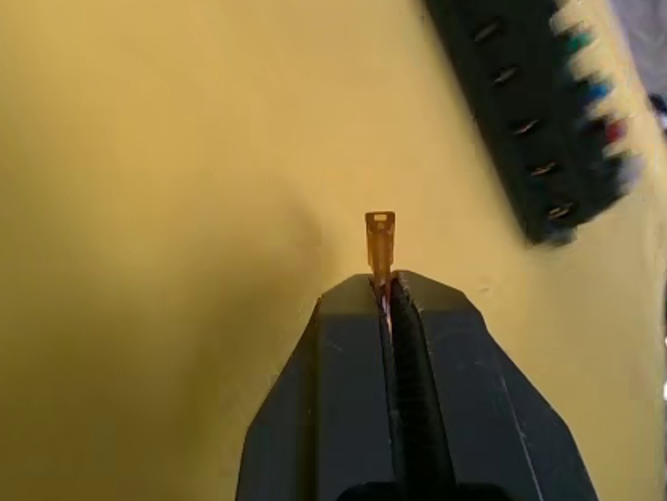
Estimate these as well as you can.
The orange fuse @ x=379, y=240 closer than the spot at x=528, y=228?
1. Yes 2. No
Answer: 1
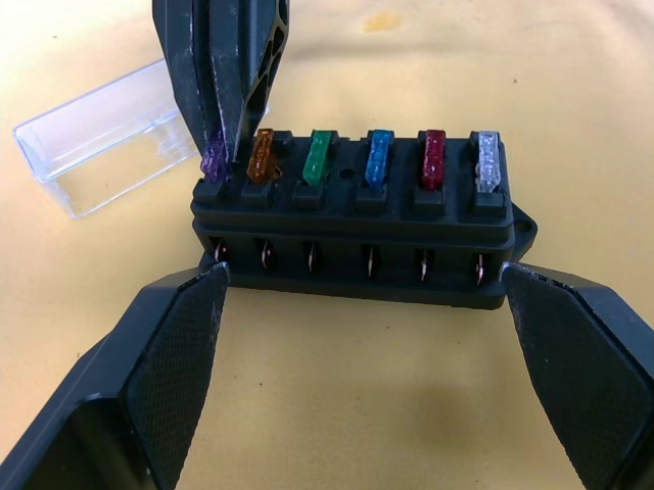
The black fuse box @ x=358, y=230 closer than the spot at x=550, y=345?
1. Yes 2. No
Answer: 2
